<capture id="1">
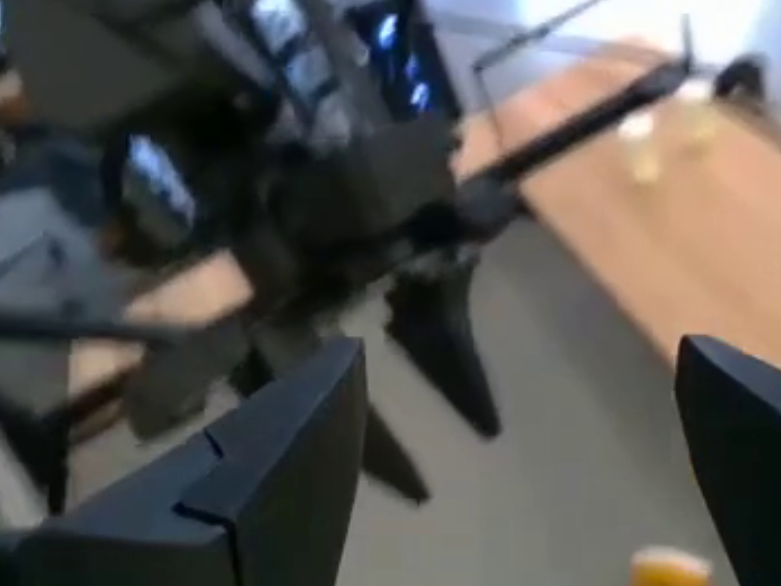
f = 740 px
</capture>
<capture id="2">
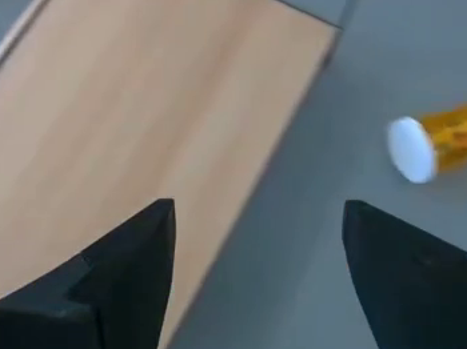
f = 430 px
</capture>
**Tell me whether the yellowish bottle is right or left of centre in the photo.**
right

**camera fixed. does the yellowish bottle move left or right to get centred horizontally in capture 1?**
left

